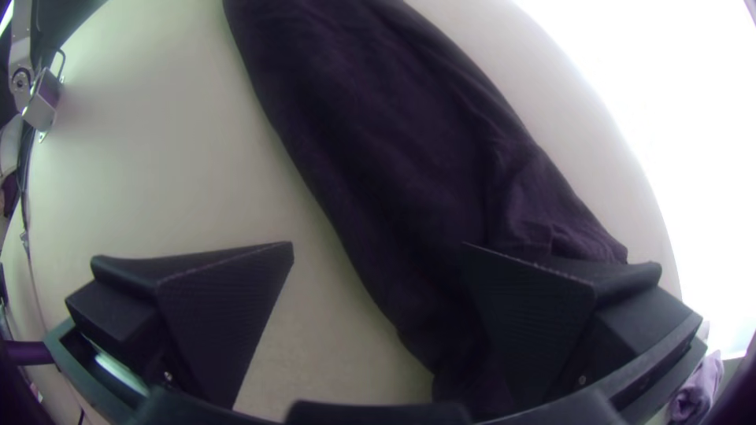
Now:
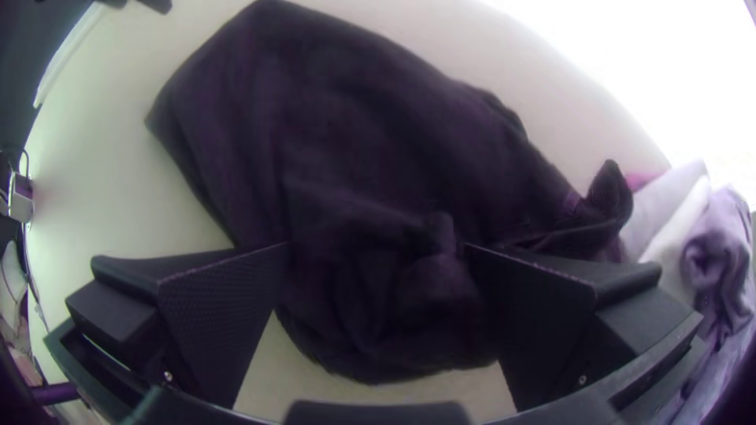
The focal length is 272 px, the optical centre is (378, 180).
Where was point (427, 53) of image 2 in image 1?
[587, 184]
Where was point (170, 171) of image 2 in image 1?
[304, 209]
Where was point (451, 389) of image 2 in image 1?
out of view
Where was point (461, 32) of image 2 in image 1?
[608, 167]
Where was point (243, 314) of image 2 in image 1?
on the gripper
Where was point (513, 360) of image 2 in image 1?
on the gripper
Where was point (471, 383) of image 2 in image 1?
out of view
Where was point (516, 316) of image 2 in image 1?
on the gripper
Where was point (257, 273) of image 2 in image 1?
on the gripper
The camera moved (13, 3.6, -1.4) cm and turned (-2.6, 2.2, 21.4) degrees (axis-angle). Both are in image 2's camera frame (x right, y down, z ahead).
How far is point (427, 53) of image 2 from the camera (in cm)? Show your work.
Match in image 1: (587, 184)
Lens distortion: too large to triangulate
Depth by eye ≈ 21.6 cm
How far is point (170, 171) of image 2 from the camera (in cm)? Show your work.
Match in image 1: (304, 209)
Lens distortion: too large to triangulate
Depth by eye ≈ 17.8 cm
